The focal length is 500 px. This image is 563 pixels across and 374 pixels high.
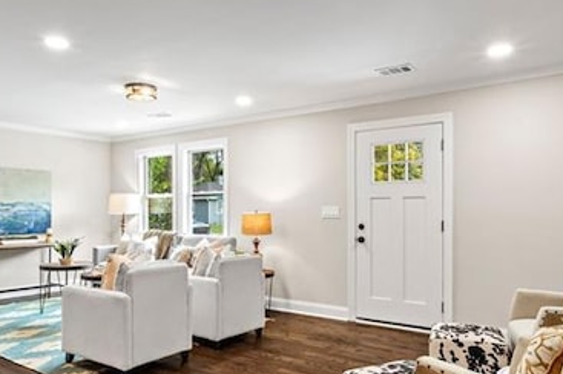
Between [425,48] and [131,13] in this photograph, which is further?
[425,48]

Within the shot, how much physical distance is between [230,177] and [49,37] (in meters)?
3.24

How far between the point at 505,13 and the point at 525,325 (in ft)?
6.41

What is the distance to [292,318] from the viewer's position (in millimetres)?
5508

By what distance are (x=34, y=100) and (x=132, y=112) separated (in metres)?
1.12

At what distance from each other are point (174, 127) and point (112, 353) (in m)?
4.19

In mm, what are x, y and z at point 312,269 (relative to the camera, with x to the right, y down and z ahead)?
(346, 959, 5703)

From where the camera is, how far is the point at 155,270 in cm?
358

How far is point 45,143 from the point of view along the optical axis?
7117mm

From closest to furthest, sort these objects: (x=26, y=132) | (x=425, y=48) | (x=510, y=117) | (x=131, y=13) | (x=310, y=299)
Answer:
(x=131, y=13), (x=425, y=48), (x=510, y=117), (x=310, y=299), (x=26, y=132)

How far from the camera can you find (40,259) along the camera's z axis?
6819mm

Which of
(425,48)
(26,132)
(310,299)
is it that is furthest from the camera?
(26,132)

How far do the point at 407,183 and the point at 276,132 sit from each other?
69.6 inches

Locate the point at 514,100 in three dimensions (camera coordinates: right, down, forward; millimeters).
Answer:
(2070, -761, 4591)

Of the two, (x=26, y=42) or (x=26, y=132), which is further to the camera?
(x=26, y=132)

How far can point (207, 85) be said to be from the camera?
192 inches

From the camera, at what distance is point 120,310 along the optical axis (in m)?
3.37

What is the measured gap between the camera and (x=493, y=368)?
8.92 feet

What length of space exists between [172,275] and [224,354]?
888 millimetres

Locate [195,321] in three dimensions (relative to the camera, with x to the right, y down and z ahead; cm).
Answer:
(-77, 121, 433)

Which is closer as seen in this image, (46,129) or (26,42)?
(26,42)

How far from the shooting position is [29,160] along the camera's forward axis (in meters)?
6.90

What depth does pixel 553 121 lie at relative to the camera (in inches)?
172
